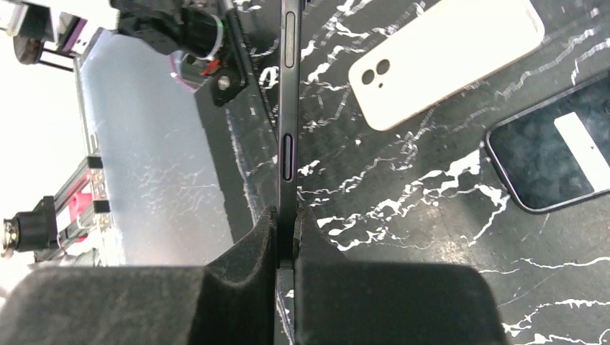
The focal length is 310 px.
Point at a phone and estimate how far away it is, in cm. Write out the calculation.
Location: (547, 145)
Edge pixels: (542, 102), (588, 198)
Size in the image = √((588 − 542)² + (198 − 102)²) = 106 px
Physical size ≈ 7.3 cm
Depth = focal length × physical size / size in the image = 310 × 7.3 / 106 = 21.3 cm
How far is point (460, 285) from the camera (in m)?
0.032
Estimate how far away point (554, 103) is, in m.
0.219
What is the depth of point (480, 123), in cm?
25.8
